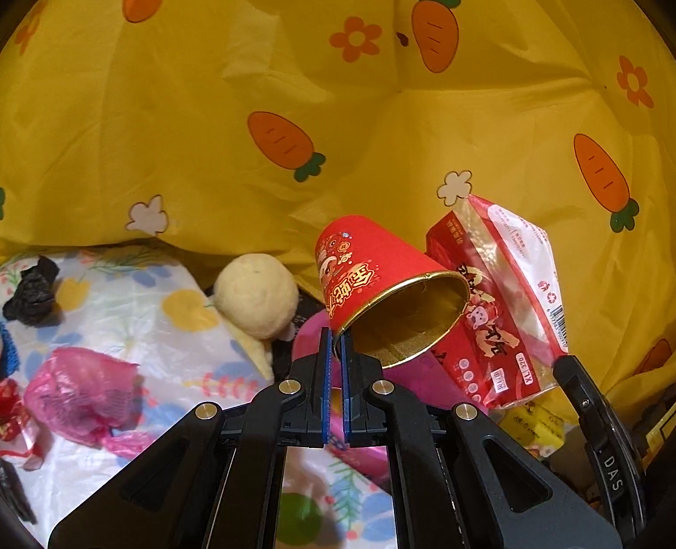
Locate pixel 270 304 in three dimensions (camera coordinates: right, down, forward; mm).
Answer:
(-102, 46, 397)

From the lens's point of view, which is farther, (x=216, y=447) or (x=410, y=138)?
(x=410, y=138)

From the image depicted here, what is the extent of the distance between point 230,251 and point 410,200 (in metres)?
0.332

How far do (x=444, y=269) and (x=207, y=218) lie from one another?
1.215ft

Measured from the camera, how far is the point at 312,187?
503mm

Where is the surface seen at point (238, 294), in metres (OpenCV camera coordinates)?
(-0.149, 0.031, 0.383)

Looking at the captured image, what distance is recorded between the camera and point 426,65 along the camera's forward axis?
1.119 feet

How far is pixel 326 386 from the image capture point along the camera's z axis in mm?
84

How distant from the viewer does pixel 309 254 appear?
0.599 meters

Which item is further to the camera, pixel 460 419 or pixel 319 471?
pixel 319 471

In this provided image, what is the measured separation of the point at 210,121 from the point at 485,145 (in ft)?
1.419

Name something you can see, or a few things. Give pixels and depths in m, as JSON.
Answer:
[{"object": "red paper cup", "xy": [375, 276], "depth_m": 0.120}, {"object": "floral sheet", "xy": [133, 297], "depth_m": 0.271}]

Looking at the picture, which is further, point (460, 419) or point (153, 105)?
point (153, 105)

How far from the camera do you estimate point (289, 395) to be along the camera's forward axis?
75mm

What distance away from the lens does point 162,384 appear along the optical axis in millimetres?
220

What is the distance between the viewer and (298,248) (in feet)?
1.923

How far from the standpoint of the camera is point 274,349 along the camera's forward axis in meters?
0.527

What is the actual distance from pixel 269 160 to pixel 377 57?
26.3cm
